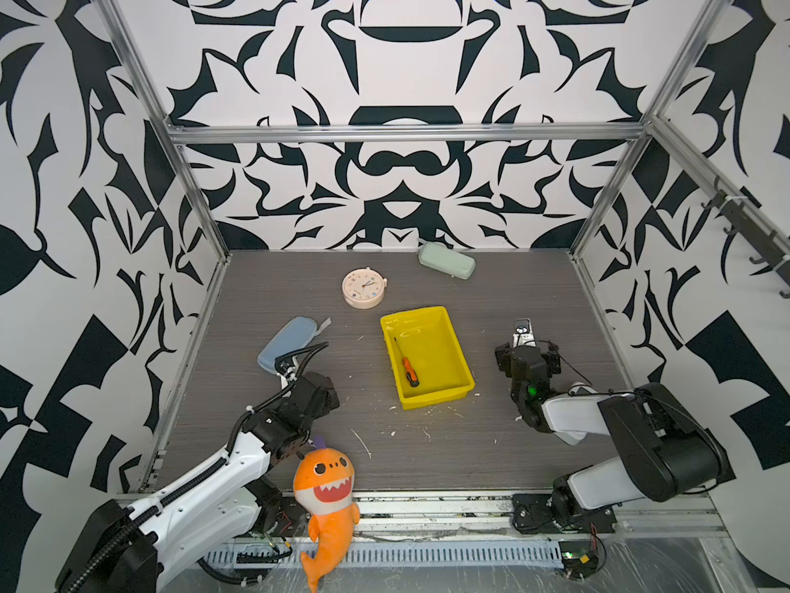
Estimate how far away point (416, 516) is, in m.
0.764
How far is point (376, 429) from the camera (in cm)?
87.3
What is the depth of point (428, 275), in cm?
117.5
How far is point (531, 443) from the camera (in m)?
0.847
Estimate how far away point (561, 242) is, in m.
1.278
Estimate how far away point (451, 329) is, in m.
0.962
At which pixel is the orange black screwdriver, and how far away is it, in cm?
(413, 379), 92.4 cm
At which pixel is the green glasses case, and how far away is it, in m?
(462, 266), 1.164 m
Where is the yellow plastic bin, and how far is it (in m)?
(428, 338), 1.004 m
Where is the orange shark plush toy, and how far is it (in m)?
(323, 478), 0.722 m
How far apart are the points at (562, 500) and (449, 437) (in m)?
0.258
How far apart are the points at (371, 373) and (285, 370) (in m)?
0.303
